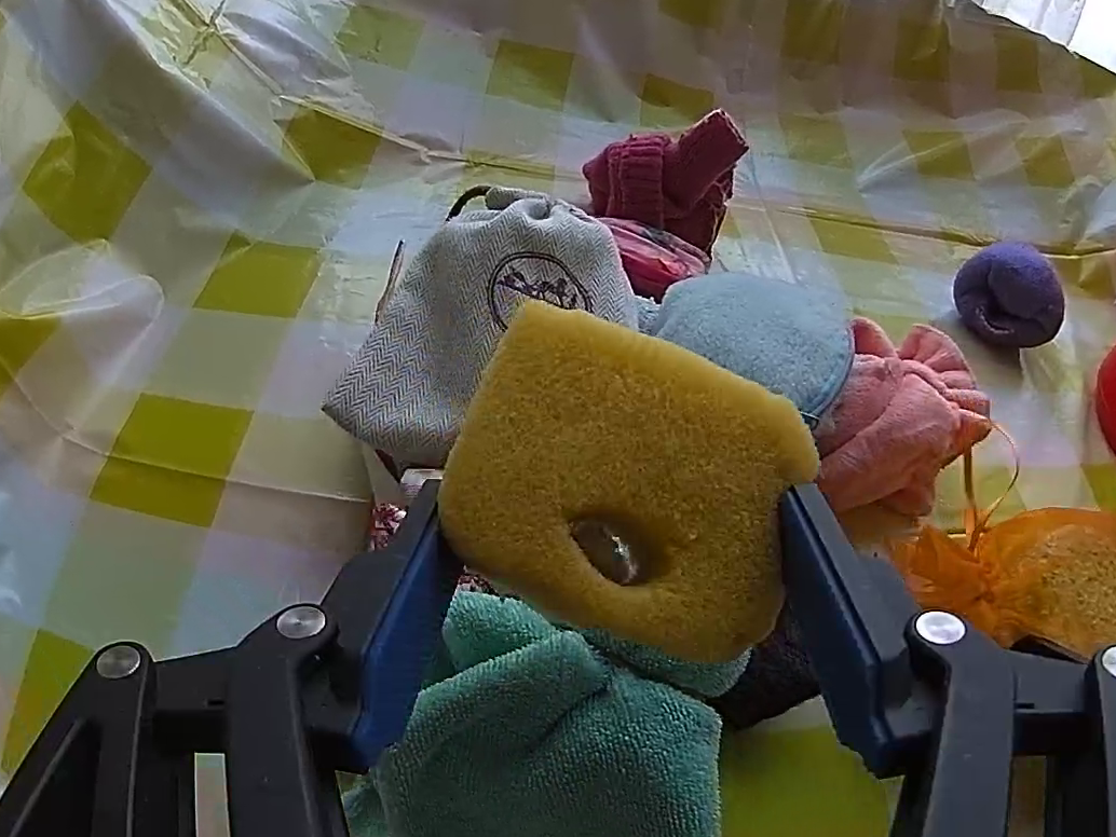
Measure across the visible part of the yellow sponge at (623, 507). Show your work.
Real size ≈ 5.2 cm
Edge pixels: (579, 626), (682, 349)
Apparent size = √((682 - 579)² + (626 - 349)²) = 296 px
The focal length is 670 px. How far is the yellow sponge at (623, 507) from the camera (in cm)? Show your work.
Distance from the camera = focal length · real size / apparent size = 670 · 5.2 / 296 = 11.8 cm
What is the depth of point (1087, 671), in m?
0.061
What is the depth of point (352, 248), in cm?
31.8
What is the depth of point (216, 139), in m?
0.293
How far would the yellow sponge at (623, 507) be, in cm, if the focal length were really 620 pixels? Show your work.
Distance from the camera = focal length · real size / apparent size = 620 · 5.2 / 296 = 10.9 cm
